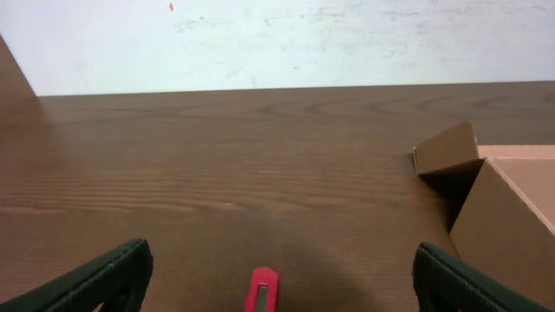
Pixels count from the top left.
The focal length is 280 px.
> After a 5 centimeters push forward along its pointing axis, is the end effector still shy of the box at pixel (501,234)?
yes
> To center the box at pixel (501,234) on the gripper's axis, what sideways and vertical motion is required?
right: 6.8 inches, then down: 3.0 inches
